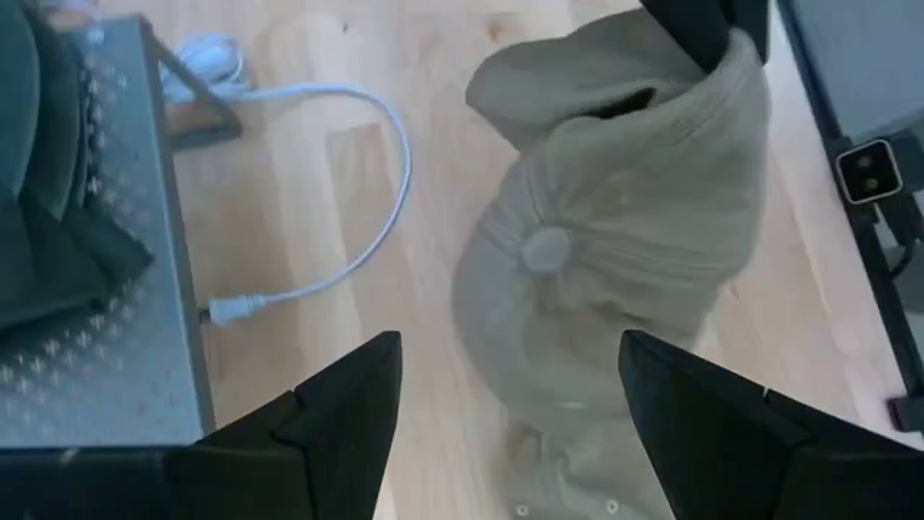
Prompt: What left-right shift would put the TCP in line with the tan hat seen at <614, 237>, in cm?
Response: Right: 3.6 centimetres.

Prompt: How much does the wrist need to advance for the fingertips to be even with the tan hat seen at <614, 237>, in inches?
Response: Around 1.7 inches.

